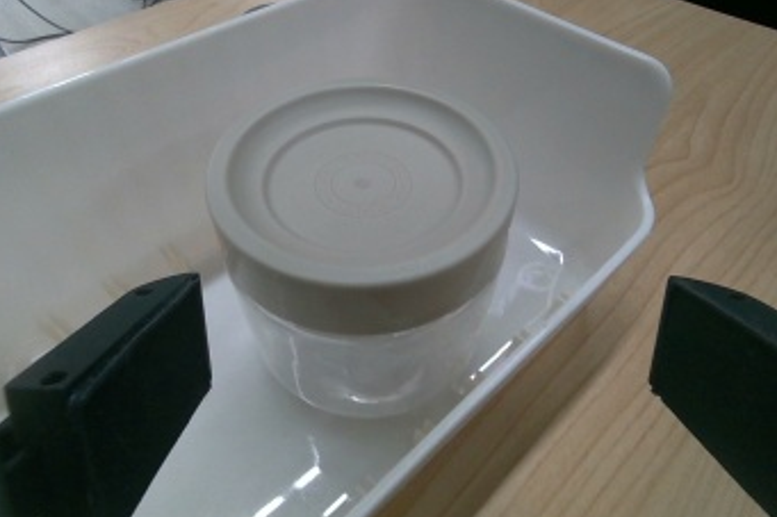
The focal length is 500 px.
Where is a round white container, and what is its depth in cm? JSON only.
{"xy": [361, 183], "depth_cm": 13.0}
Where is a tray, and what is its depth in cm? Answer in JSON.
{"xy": [55, 215], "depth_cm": 16.4}
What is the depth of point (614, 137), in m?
0.179
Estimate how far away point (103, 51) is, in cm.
34.2
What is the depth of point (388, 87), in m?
0.149
